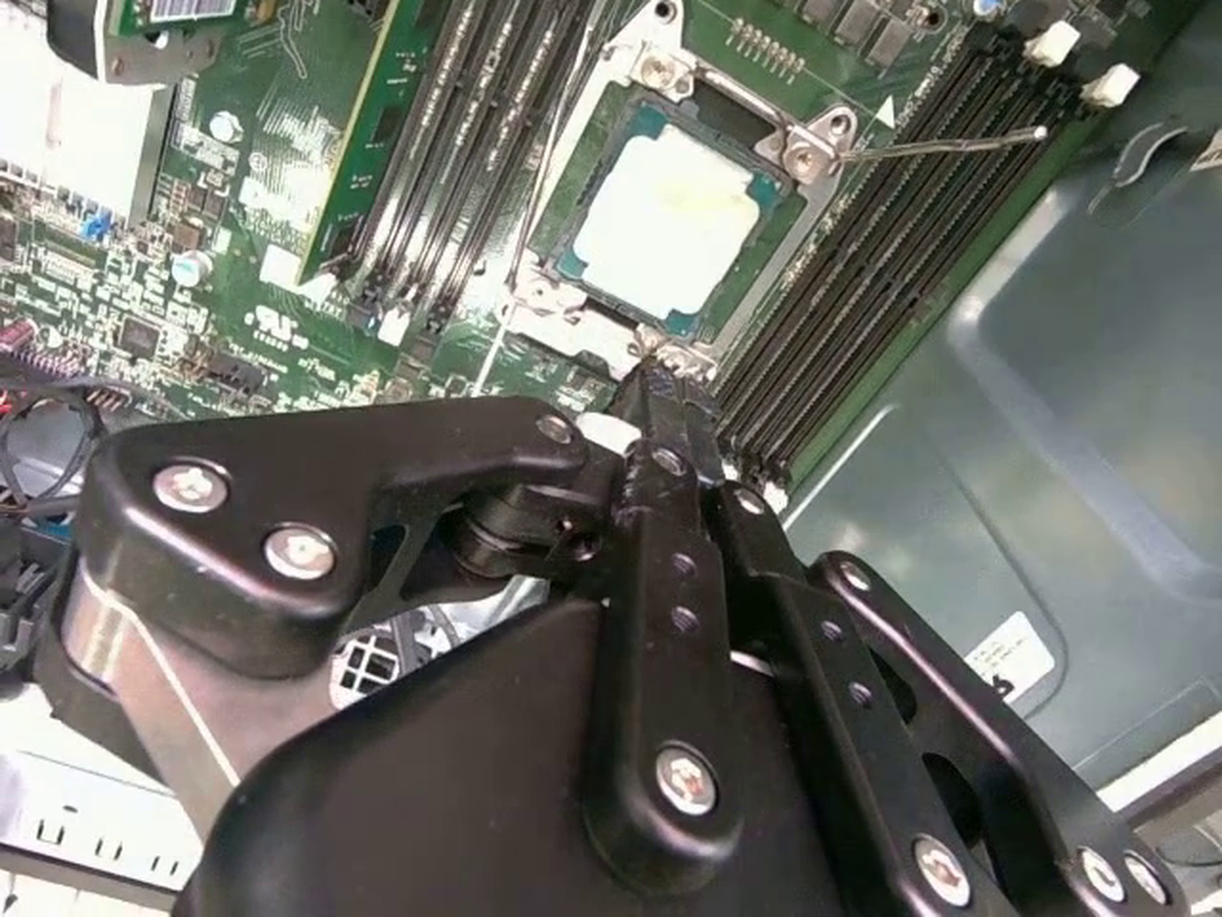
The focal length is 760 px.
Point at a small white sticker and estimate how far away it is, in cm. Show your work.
Location: (1012, 660)
Opposite edges: (992, 634), (1036, 683)
Span in the image = sqrt((1036 - 992)^2 + (683 - 634)^2) = 66 px
True span: about 1.4 cm
Distance = focal length * true span / span in the image = 760 * 1.4 / 66 = 16.1 cm
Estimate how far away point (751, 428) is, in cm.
25.7
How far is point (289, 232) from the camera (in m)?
0.225
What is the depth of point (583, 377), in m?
0.250
